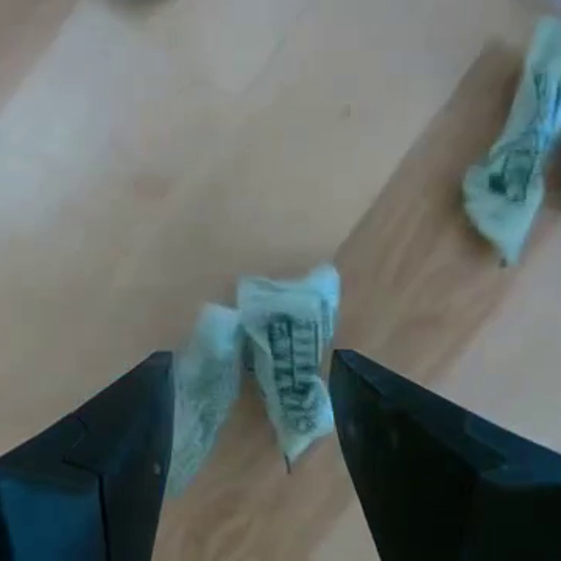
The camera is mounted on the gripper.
| the crumpled green sachet near (282, 359) range from camera | 12.0 centimetres |
| the crumpled green sachet near (282, 359) horizontal offset from tool tip | 0.7 centimetres right |
